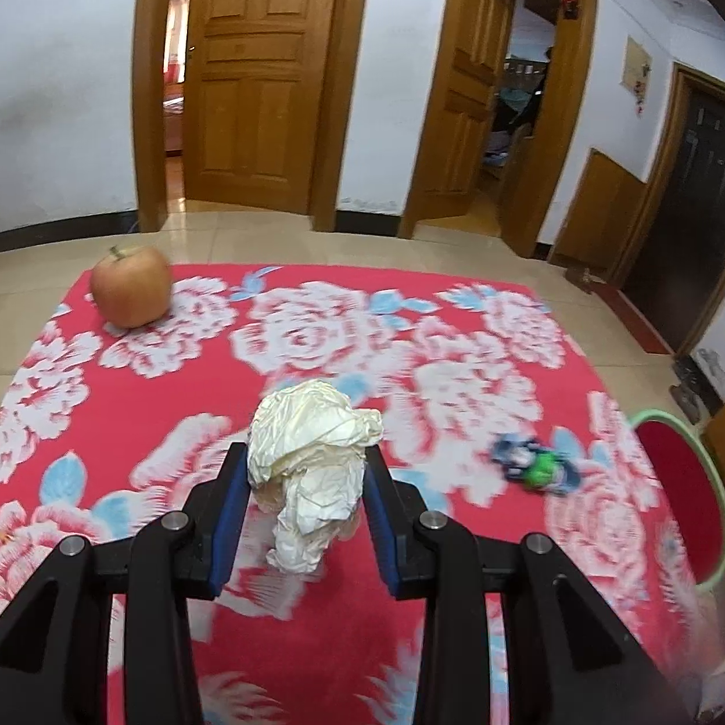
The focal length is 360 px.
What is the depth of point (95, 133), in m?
1.172
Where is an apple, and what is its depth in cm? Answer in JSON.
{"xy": [131, 287], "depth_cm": 23.7}
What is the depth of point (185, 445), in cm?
20.0
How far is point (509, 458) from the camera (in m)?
0.199
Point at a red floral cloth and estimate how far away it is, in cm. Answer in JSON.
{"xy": [128, 396], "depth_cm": 22.1}
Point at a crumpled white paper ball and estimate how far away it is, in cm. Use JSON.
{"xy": [308, 472], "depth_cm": 9.8}
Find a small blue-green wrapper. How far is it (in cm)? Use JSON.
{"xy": [535, 464], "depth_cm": 18.8}
